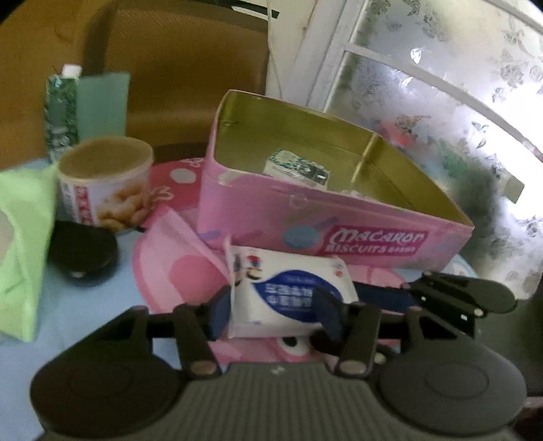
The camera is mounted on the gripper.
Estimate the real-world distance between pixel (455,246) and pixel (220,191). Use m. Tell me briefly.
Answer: 0.240m or so.
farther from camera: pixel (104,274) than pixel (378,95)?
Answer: No.
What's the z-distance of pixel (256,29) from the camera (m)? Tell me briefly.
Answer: Roughly 0.359m from the viewpoint.
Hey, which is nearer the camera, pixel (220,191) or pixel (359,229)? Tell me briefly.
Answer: Pixel (220,191).
